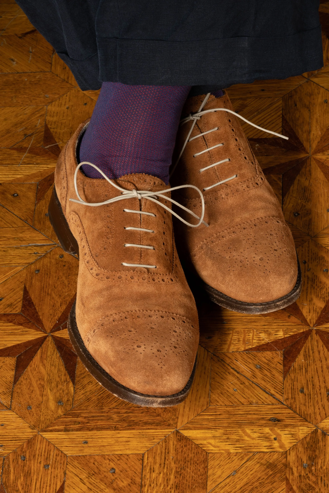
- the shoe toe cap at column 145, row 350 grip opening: 92 mm.
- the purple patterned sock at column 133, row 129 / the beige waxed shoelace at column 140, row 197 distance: 63 mm.
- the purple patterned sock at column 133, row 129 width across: 101 mm.
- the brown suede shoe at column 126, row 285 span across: 94 mm.
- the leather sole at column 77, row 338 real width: 106 mm.
